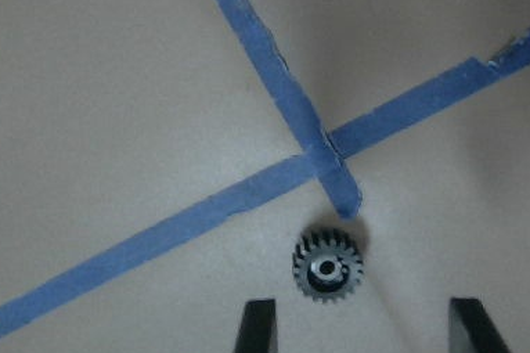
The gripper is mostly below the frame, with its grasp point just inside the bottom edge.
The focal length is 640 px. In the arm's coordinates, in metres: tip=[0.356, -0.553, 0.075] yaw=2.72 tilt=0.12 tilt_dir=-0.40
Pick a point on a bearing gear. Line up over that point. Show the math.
Bearing gear: pixel (328, 265)
Spot straight below the gripper: (371, 240)
Offset right in the image ~ -0.015 m
Offset up in the image ~ -0.008 m
Image right, in the arm's axes = (cos(yaw), sin(yaw)) = (cos(2.72), sin(2.72)) = (-0.912, 0.409)
Image up, in the arm's axes = (-sin(yaw), cos(yaw)) = (-0.409, -0.912)
Move = offset right * image right + offset up * image up = -0.015 * (-0.912, 0.409) + (-0.008) * (-0.409, -0.912) = (0.017, 0.001) m
New position = tip + move = (0.356, -0.553) + (0.017, 0.001) = (0.373, -0.552) m
Length of the move = sqrt(0.017**2 + 0.001**2) = 0.017 m
Lined up before the move (within 0.02 m)? 0.017 < 0.02, so yes
